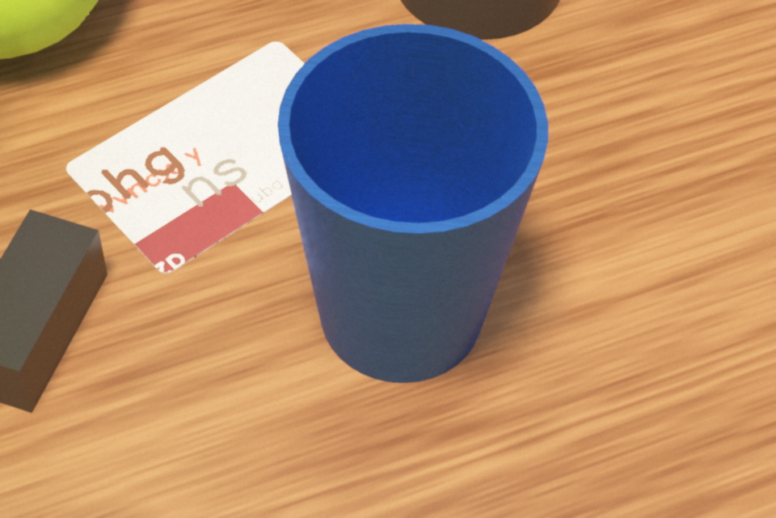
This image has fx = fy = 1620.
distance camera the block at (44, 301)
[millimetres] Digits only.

452

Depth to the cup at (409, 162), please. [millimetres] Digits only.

462

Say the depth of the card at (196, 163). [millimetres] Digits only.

510

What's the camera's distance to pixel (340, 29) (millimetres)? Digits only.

546

